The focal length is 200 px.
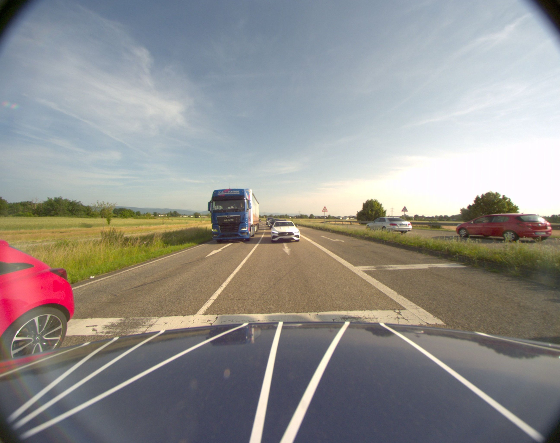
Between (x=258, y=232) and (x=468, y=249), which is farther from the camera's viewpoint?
(x=258, y=232)

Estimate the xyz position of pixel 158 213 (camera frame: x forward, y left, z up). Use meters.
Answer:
(42.53, 26.54, 2.26)

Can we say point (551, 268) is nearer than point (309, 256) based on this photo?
Yes

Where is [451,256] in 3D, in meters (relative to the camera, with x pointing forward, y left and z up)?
(6.87, -5.95, -1.15)

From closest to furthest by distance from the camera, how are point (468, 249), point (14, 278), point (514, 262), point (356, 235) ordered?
point (14, 278) → point (514, 262) → point (468, 249) → point (356, 235)

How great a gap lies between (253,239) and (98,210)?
26.4 meters

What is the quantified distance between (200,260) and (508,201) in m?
35.2

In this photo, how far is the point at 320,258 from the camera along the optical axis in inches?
322

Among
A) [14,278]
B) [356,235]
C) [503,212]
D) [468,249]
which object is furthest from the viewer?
[503,212]

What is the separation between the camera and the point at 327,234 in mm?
19164

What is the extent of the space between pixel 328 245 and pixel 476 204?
27106 mm

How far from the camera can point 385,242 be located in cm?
1096

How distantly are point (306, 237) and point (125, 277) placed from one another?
40.9 feet

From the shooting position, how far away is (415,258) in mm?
7640

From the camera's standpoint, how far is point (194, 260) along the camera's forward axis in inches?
336

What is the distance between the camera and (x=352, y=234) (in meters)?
16.0

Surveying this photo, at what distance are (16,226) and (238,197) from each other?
1747 inches

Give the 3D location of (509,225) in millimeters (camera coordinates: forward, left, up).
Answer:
(10289, -11945, -119)

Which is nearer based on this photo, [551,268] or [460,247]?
[551,268]

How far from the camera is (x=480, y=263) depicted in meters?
5.75

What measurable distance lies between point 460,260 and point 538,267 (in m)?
1.85

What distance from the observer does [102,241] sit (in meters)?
13.7

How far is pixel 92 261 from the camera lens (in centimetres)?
774
